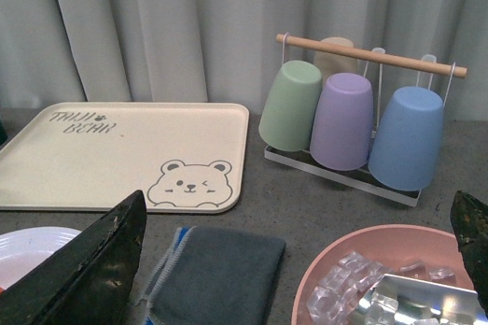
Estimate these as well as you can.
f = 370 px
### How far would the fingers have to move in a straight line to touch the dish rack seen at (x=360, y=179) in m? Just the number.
0.428

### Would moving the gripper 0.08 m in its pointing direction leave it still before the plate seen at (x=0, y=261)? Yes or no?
Yes

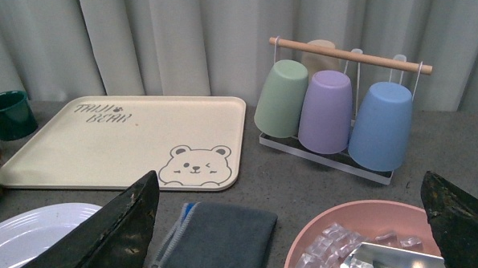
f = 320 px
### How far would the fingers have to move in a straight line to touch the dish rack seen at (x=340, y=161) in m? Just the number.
0.427

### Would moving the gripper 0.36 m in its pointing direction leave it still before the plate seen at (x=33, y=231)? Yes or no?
No

